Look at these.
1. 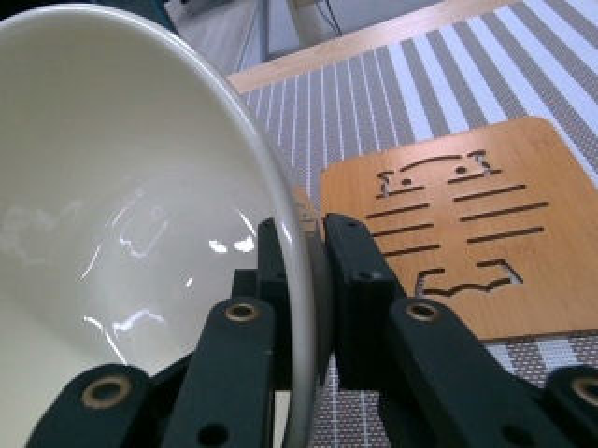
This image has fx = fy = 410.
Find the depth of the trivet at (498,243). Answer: 20 cm
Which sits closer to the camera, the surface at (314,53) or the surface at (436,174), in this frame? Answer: the surface at (436,174)
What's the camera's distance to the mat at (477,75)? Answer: 30 cm
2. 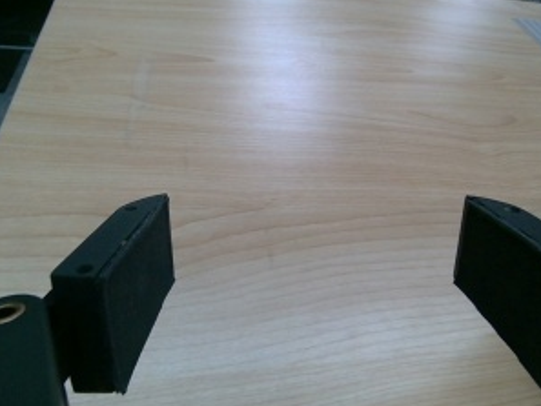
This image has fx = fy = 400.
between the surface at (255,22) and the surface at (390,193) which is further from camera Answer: the surface at (255,22)
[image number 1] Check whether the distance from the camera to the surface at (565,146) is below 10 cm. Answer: nope
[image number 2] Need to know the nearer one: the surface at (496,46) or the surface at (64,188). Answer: the surface at (64,188)
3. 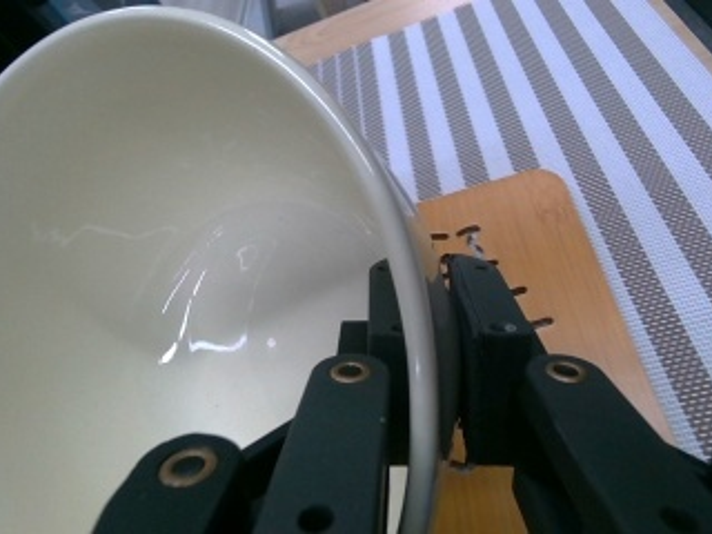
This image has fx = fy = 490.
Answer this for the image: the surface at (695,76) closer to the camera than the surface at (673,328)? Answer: nope
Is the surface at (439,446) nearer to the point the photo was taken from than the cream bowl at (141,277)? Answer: yep
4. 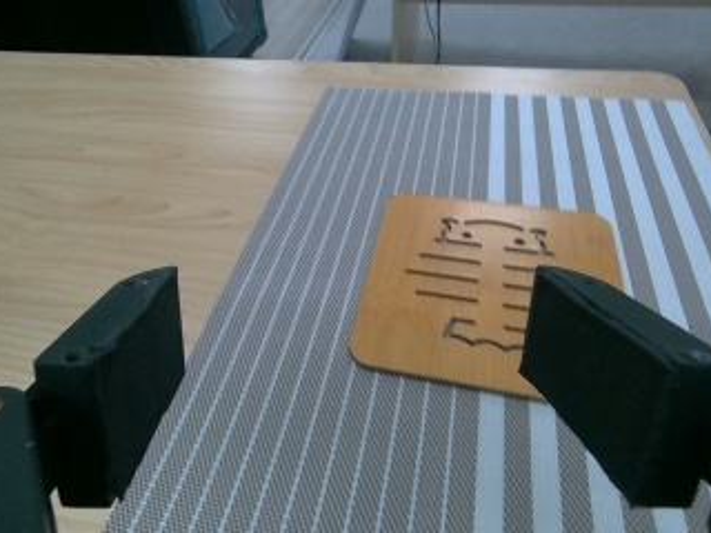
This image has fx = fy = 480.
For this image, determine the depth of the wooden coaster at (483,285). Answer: 28 cm
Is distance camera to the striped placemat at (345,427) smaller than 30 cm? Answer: yep
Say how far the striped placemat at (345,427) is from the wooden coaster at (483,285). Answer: 11 cm
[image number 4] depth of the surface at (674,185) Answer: 34 cm
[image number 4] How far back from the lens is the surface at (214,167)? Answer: 38 cm
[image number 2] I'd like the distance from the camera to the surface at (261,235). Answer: 21 cm
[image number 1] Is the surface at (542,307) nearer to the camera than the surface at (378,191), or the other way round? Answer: the surface at (542,307)
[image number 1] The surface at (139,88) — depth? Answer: 13 cm
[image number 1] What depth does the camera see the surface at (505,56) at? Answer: 31 cm
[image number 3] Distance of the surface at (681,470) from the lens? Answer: 5 cm
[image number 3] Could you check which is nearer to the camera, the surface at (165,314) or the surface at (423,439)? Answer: the surface at (423,439)
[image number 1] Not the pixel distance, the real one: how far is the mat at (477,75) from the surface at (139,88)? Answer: 26 cm
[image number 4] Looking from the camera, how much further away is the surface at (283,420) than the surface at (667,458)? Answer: 16 cm
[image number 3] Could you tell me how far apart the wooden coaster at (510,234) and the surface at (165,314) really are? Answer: 14 cm
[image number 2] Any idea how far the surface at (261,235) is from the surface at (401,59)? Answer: 24 cm
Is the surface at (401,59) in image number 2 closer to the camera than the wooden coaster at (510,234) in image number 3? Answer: nope
